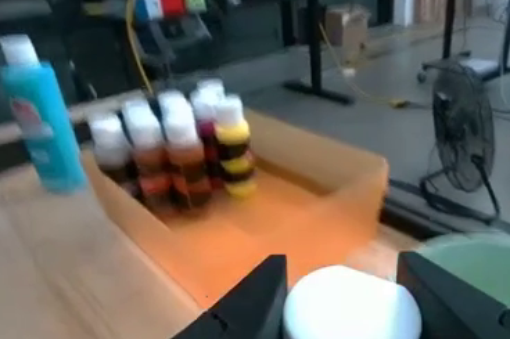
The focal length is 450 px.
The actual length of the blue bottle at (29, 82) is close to 17.1 cm.
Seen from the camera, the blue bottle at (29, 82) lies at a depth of 45.0 cm.
